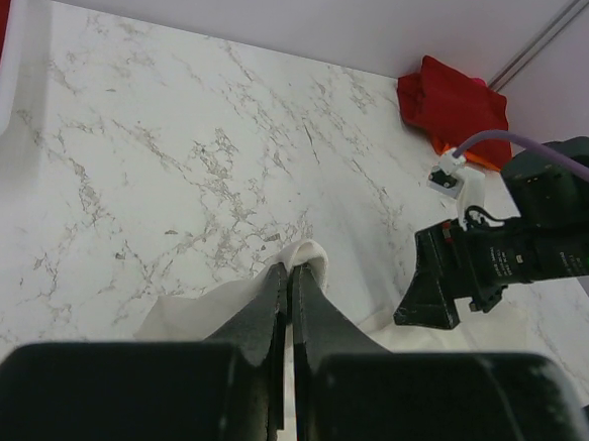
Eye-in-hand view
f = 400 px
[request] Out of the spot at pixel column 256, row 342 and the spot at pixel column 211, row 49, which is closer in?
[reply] The spot at pixel column 256, row 342.
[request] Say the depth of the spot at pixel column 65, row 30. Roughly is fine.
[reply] 551 mm, roughly.
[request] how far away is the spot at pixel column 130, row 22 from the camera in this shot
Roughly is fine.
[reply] It's 618 mm away.
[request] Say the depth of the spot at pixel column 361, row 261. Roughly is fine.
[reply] I'd estimate 551 mm.
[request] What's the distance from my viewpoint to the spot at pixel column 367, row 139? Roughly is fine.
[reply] Roughly 713 mm from the viewpoint.
